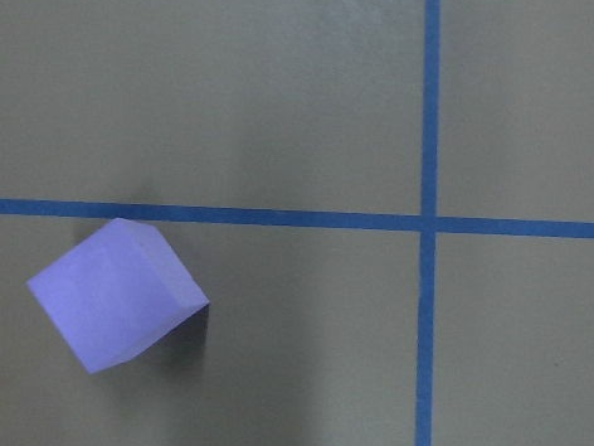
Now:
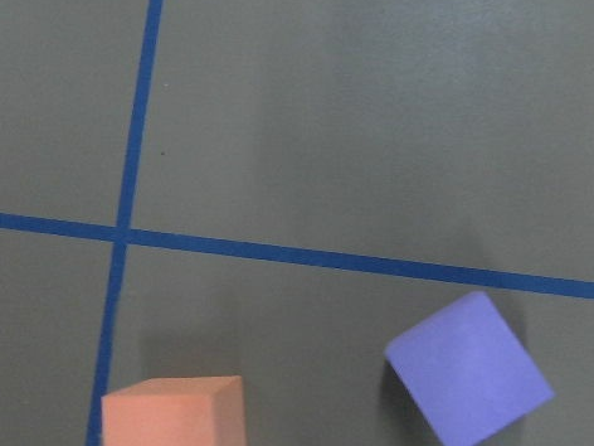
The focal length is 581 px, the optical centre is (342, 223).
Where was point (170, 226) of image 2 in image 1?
out of view
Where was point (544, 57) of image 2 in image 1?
[195, 3]
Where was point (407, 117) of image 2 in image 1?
[70, 66]
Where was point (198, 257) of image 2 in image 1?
out of view
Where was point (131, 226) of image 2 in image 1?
out of view
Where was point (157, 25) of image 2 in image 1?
out of view
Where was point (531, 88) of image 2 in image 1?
[185, 33]
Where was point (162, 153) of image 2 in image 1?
out of view
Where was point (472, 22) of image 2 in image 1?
out of view
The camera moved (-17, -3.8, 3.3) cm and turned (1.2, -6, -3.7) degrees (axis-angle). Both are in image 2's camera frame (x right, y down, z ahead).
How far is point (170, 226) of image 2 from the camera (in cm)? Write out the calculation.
In image 1: out of view, so can't triangulate
Depth ≈ 37.4 cm
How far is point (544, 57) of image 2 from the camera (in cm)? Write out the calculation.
In image 1: (195, 3)
Lens distortion: small
Corrected for the turn = (195, 3) rotated by (-1.2, 6, 3.7) degrees = (273, 14)
Parallax in x = 273 − 544 = -271 px
Pixels from centre = 273 − 342 = -69 px
Depth = (focal length × move right − pixels from centre × move ahead) ÷ parallax = (581 × (-17) − (-69) × 3.3) ÷ (-271) = (-9877 − (-227.7)) ÷ (-271) = -9649.3 ÷ (-271) = 35.6 cm
